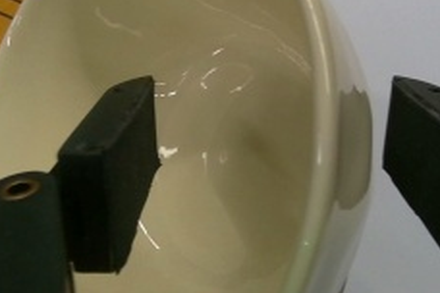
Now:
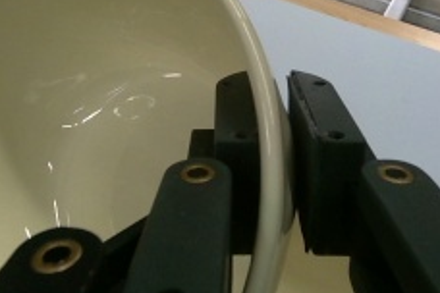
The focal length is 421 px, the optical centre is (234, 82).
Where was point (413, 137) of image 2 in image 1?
[379, 15]
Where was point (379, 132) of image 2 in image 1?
[341, 11]
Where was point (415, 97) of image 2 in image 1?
out of view
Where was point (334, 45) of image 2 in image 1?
out of view
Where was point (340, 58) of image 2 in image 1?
out of view
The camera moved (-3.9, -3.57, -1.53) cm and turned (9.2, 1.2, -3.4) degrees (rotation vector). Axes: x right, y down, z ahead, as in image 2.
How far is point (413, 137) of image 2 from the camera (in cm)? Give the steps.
In image 1: (379, 15)
Lens distortion: small
With the camera's turn undone = (379, 15) rotated by (-9.2, -1.2, 3.4) degrees = (369, 92)
Disparity in y = 92 - 137 = -45 px
Pixels from centre = 92 - 82 = 10 px
Depth = (focal length · move down - pixels from centre · move ahead) / disparity = (421 · (-3.57) - 10 · (-1.53)) / (-45) = (-1502.97 - (-15.3)) / (-45) = -1487.67 / (-45) = 33.1 cm
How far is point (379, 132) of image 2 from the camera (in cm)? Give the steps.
In image 1: (341, 11)
Lens distortion: small
With the camera's turn undone = (341, 11) rotated by (-9.2, -1.2, 3.4) degrees = (332, 85)
Disparity in x = 332 - 379 = -47 px
Pixels from centre = 332 - 234 = 98 px
Depth = (focal length · move right - pixels from centre · move ahead) / disparity = (421 · (-3.9) - 98 · (-1.53)) / (-47) = (-1641.9 - (-149.94)) / (-47) = -1491.96 / (-47) = 31.7 cm
